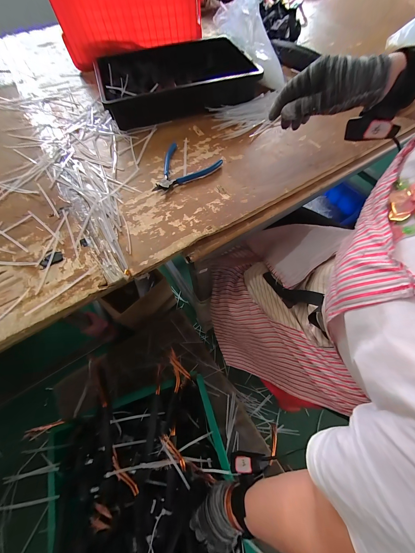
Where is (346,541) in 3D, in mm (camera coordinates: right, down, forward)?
(125, 240, 178)

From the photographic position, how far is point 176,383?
541 mm

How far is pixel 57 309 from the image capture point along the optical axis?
290mm

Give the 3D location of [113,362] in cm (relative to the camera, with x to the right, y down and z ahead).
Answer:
(-37.5, 34.6, 81.2)

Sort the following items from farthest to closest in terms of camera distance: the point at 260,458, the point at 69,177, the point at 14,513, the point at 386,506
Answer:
the point at 14,513
the point at 69,177
the point at 260,458
the point at 386,506

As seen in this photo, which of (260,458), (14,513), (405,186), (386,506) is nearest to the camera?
(386,506)

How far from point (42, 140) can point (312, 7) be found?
3.565ft

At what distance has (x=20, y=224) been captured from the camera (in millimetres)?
370

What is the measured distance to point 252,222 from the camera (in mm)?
384

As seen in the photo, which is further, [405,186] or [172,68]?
[172,68]

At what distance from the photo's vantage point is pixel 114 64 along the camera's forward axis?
51.7cm

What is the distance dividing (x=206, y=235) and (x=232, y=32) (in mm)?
529

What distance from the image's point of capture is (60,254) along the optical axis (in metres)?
0.337

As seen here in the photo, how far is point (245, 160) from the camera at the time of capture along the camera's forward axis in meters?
0.439

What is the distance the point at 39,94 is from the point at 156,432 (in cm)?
96.9

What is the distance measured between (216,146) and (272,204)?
0.640 ft

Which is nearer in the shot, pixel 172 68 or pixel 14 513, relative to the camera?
pixel 172 68

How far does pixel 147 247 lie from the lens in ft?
1.143

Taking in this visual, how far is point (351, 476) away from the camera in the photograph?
0.153 m

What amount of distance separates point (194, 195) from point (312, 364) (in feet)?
1.248

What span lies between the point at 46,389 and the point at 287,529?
102.8 cm

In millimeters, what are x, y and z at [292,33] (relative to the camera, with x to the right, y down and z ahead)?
(241, -690, 607)

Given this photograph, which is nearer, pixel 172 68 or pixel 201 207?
pixel 201 207
